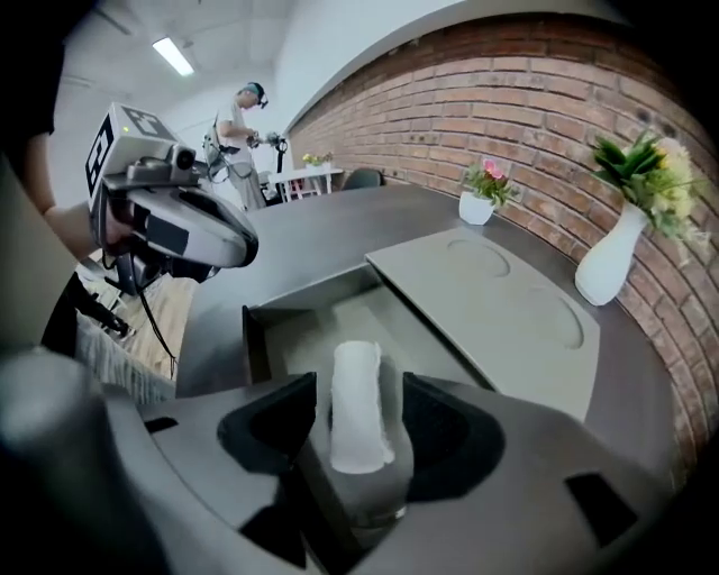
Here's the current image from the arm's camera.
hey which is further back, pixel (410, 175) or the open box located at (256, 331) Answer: pixel (410, 175)
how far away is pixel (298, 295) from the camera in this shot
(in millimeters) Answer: 170 mm
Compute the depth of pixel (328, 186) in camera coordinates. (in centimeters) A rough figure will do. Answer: 126 cm
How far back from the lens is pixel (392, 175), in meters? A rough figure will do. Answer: 0.78 m
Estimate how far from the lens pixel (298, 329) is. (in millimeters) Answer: 169 mm
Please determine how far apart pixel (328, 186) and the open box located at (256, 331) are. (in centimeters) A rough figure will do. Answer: 143 cm
